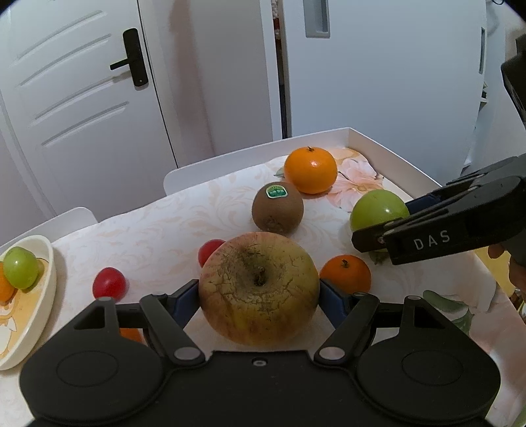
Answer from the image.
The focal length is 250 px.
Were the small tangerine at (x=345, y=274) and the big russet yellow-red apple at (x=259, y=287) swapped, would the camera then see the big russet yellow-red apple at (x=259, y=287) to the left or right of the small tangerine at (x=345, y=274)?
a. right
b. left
a
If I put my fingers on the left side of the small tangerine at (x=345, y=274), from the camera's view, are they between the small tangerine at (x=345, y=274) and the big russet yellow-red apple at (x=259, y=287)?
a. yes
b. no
a
